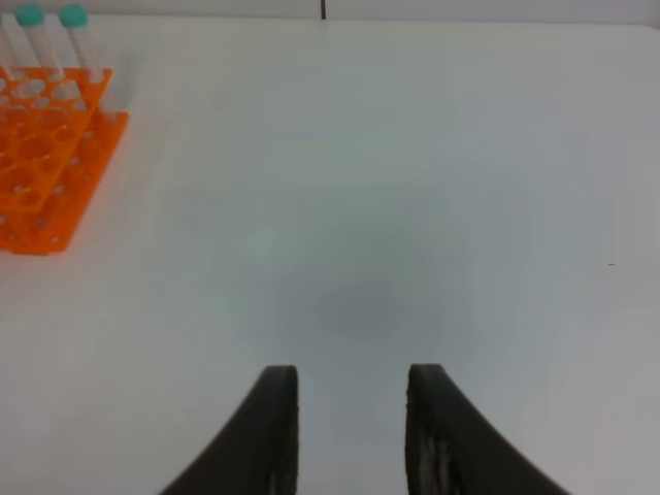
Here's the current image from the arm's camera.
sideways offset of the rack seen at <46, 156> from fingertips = 199 millimetres to the left
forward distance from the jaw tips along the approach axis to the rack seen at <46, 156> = 331 millimetres
